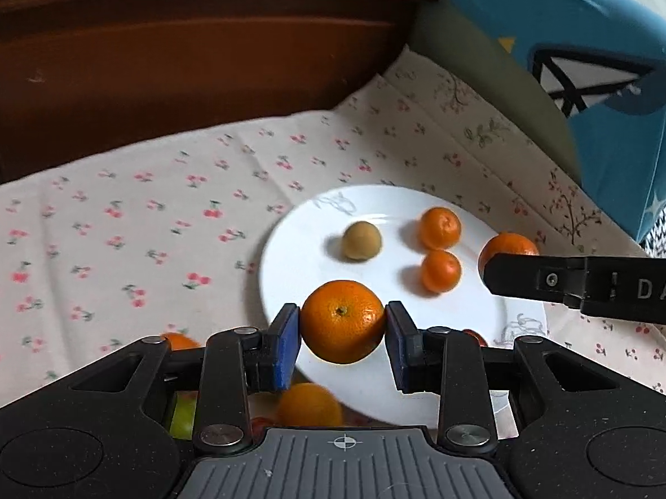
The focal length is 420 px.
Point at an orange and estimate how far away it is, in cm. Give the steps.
Location: (343, 319)
Edges: (312, 292), (371, 351)
Span in pixels = √((371 − 312)² + (351 − 292)²) = 83 px
Actual span ≈ 3.0 cm
Distance = focal length × actual span / span in pixels = 420 × 3.0 / 83 = 15.2 cm
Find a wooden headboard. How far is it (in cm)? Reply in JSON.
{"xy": [215, 29], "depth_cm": 34.4}
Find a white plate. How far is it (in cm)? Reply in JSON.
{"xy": [303, 258], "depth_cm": 28.7}
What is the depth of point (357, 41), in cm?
42.4
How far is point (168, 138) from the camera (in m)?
0.36
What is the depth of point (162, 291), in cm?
24.9
